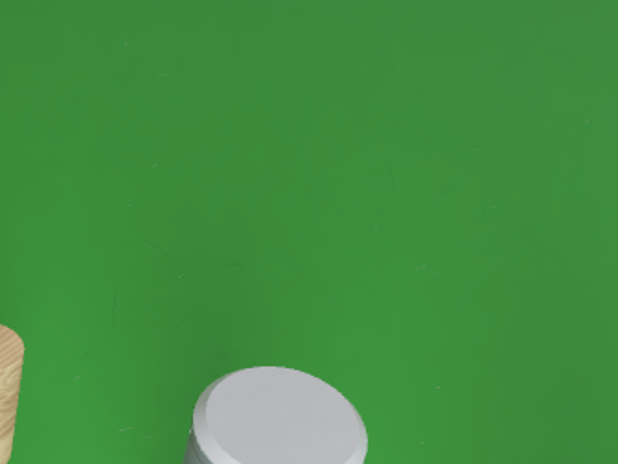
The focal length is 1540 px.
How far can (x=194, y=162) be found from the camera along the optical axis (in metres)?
0.90

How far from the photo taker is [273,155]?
3.025 feet

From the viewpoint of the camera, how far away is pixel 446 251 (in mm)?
882

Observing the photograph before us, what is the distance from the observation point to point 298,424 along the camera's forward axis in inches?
22.45

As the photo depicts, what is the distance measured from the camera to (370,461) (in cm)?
73.6

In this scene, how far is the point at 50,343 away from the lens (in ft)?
2.48

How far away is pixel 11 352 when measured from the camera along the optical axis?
65.4 cm

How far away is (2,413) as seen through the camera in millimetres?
662
